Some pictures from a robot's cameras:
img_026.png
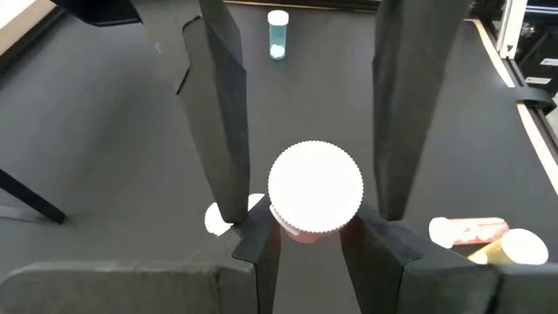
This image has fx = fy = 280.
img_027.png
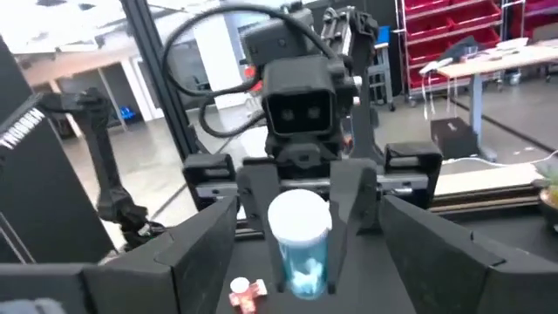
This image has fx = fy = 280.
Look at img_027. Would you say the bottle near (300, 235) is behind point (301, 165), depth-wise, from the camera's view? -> nope
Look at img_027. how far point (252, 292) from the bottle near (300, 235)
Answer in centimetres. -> roughly 43 cm
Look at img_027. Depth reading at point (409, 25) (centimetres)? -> 382 cm from the camera.
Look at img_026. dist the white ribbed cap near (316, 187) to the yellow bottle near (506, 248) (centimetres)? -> Somewhere around 21 cm.
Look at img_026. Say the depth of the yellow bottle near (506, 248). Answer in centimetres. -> Estimated at 21 cm.
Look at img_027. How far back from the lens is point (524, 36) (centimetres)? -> That's 360 cm.
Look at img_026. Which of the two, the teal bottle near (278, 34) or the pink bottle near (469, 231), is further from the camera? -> The teal bottle lies farther out.
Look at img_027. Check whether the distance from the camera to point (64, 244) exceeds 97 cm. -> yep
